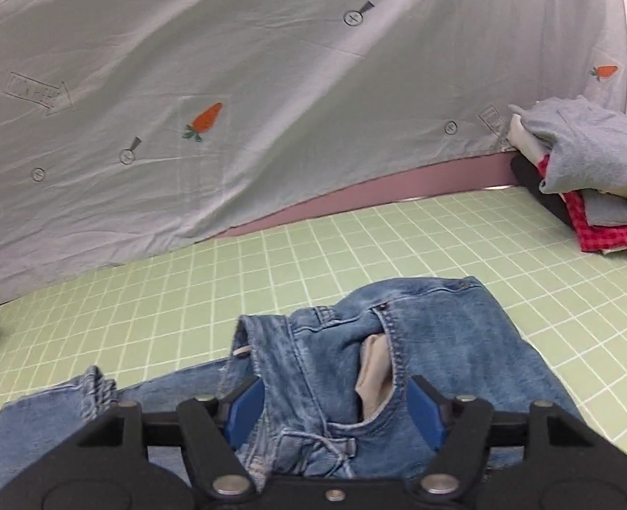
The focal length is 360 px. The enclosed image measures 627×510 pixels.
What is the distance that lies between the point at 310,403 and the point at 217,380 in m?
0.108

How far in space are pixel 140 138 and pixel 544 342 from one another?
622 millimetres

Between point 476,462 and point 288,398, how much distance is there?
197mm

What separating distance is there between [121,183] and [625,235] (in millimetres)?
812

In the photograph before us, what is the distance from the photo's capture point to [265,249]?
0.542 m

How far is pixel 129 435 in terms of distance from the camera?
0.069 metres

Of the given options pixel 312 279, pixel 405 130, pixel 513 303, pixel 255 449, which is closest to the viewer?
pixel 255 449

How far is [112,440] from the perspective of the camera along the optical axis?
71mm

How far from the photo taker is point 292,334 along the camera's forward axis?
27.0cm

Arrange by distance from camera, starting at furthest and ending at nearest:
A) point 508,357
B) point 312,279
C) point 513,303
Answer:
1. point 312,279
2. point 513,303
3. point 508,357

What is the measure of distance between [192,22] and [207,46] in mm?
48

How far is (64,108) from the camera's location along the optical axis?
0.448 meters

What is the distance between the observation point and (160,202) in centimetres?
56.8

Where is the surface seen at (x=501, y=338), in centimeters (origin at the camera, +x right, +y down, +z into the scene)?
(15.1, 6.4, 25.3)

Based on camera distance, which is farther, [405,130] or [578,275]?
[405,130]

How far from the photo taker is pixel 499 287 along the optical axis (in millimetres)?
386

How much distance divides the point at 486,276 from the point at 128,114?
1.893 feet

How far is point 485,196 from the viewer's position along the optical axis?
0.629 metres

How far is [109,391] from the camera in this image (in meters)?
0.283

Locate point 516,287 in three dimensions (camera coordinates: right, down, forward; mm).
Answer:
(245, 35, 381)

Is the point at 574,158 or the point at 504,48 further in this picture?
the point at 504,48

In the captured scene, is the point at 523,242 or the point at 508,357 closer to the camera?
the point at 508,357

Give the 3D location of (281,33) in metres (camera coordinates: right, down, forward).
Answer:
(-0.054, -0.338, 0.467)
